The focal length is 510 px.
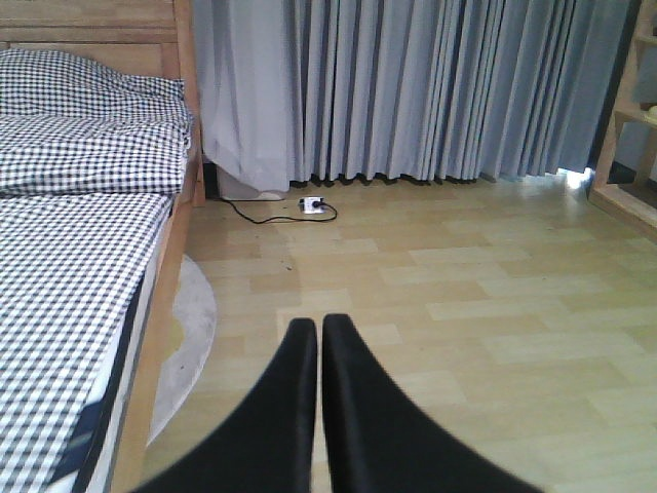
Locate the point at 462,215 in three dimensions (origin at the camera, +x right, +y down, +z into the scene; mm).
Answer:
(697, -51, 2442)

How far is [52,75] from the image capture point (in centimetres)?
187.4

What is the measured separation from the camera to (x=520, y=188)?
2772mm

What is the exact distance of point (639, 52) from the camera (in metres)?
2.334

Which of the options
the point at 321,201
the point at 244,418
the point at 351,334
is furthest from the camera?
the point at 321,201

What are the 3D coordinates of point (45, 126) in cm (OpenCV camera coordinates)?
(-79.0, -28.9, 149.3)

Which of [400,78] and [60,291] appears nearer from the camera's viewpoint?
[60,291]

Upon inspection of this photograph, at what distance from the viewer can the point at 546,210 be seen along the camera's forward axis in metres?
2.522

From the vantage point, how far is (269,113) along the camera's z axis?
2.349 meters

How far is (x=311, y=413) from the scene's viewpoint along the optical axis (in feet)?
0.271

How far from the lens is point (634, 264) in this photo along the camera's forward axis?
2075 mm

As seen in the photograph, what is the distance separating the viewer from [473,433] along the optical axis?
128.1 cm

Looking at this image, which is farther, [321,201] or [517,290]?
[321,201]

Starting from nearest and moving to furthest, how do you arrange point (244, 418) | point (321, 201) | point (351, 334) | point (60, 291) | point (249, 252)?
point (244, 418) → point (351, 334) → point (60, 291) → point (249, 252) → point (321, 201)

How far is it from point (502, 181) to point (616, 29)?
920 mm

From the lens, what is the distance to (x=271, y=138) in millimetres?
2383

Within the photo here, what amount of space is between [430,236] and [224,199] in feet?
3.308

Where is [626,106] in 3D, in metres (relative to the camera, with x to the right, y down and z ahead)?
(1.468, -0.568, 2.432)

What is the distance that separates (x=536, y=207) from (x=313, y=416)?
8.823 feet

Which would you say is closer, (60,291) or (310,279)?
(60,291)

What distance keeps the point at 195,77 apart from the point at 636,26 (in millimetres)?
1957

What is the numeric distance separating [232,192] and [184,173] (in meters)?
0.976

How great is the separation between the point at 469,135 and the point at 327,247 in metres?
1.100
